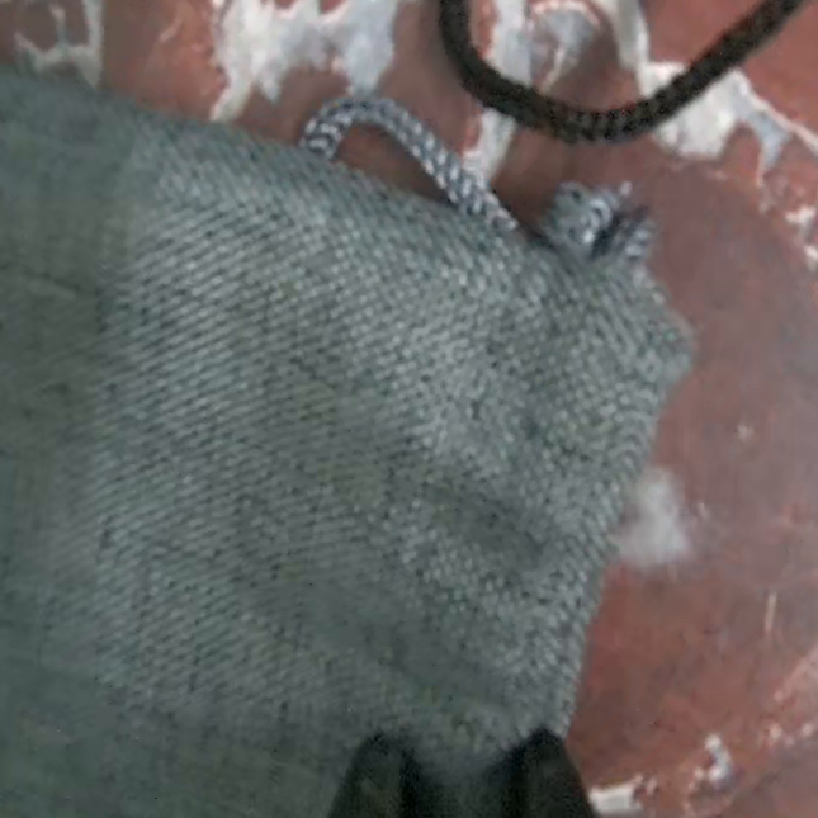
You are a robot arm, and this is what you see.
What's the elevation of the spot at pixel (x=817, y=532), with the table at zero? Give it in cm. approx. 0.0 cm
